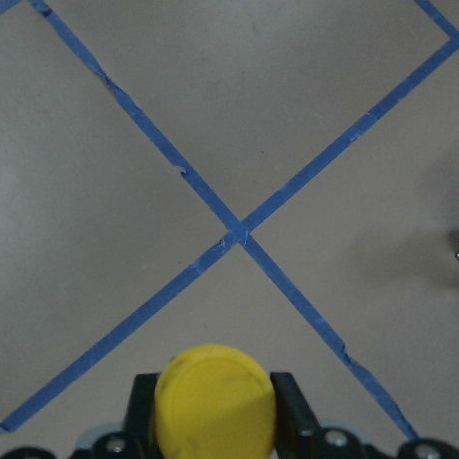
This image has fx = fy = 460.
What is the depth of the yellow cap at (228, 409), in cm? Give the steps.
True span ≈ 3.6 cm
Endpoints: (155, 409), (274, 409)
Span in pixels = 274 − 155 = 119 px
Distance = focal length × true span ÷ span in pixels = 460 × 3.6 ÷ 119 = 13.9 cm
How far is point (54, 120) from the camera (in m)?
0.323
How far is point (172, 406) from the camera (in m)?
0.136
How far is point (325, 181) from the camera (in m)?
0.330
